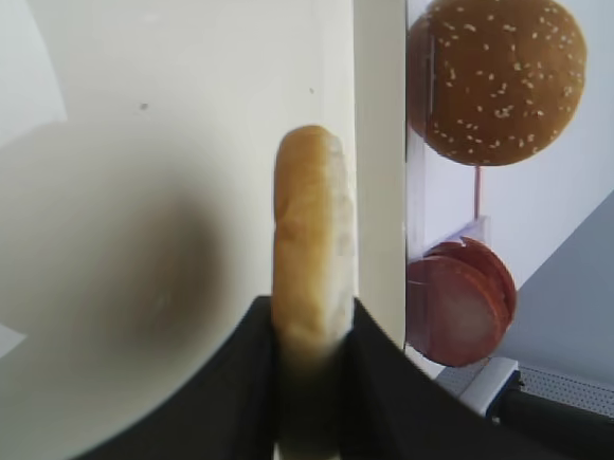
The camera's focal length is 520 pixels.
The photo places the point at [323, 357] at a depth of 10.0 cm.
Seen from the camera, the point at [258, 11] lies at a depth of 20.0 cm.
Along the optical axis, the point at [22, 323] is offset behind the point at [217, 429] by 7.6 cm.
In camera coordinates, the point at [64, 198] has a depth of 14.7 cm.
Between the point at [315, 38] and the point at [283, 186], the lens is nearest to the point at [283, 186].
